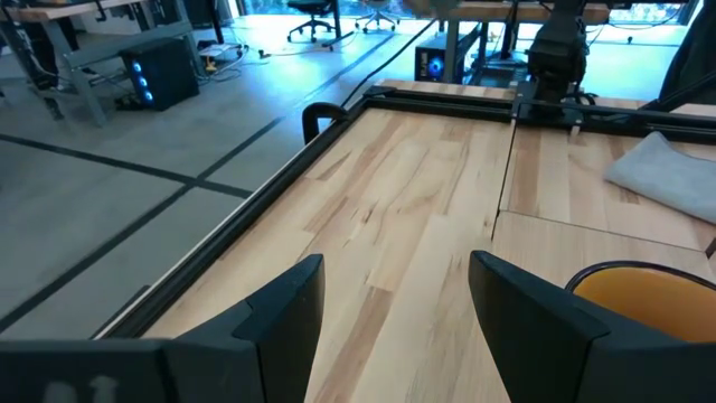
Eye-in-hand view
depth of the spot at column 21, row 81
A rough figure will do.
~3.2 m.
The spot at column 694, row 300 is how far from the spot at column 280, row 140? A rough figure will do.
~2.4 m.
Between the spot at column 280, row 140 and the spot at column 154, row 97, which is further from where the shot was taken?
The spot at column 154, row 97.
